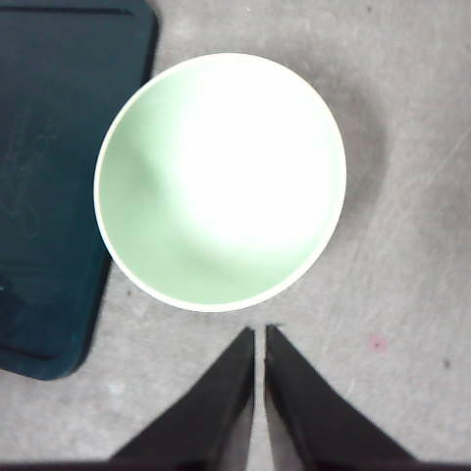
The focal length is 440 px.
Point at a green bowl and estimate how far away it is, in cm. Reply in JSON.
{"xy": [220, 179], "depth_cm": 28.9}
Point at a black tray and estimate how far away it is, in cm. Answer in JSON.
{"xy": [29, 177], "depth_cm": 31.2}
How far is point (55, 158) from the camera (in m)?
0.31
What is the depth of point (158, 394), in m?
0.28
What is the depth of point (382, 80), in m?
0.27
